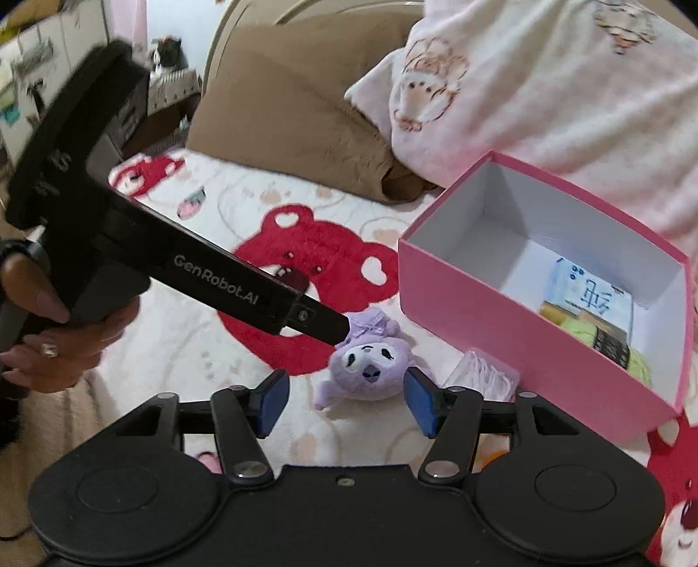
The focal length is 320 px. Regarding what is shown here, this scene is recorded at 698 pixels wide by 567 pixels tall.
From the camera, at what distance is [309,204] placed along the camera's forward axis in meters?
0.48

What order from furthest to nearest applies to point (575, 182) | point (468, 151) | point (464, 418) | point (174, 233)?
point (468, 151) → point (575, 182) → point (174, 233) → point (464, 418)

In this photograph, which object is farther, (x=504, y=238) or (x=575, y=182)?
(x=504, y=238)

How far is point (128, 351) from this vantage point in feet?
1.12

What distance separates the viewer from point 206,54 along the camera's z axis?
3.047ft

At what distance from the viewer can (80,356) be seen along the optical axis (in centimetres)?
12.6

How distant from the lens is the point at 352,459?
259 mm

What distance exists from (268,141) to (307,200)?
6.34 inches

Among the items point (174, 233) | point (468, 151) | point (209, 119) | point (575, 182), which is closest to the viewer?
point (174, 233)

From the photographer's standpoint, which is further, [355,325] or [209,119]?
[209,119]

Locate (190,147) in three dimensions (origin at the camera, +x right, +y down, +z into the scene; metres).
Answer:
(-0.387, -0.384, 0.679)

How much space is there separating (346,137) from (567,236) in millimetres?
339

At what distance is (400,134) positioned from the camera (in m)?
0.40

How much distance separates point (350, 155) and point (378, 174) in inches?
2.49

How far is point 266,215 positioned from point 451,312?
12.92 inches

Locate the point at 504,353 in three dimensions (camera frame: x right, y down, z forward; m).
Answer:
(0.138, 0.046, 0.258)

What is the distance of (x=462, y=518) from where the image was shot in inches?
1.73

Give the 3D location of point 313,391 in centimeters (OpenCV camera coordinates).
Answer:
(-3.2, 8.6, 30.2)

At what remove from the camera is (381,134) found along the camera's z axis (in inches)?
16.75

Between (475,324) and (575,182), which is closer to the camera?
(475,324)

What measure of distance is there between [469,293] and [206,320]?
0.965 ft

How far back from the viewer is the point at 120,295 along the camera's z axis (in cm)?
12.1

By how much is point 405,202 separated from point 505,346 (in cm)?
28.1
